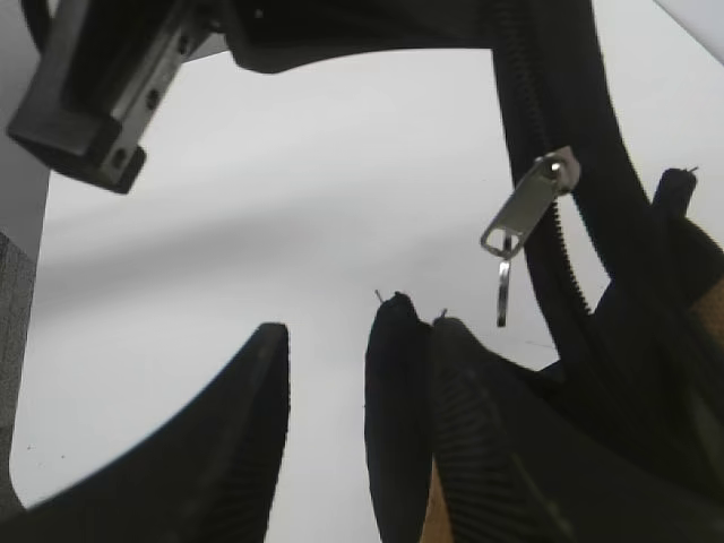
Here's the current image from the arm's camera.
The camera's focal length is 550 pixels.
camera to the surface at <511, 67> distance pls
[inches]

4.6 in

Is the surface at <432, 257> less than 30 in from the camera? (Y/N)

Y

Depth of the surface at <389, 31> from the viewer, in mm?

135 mm

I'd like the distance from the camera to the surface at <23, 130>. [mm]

112 mm

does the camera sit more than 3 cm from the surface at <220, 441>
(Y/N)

Y

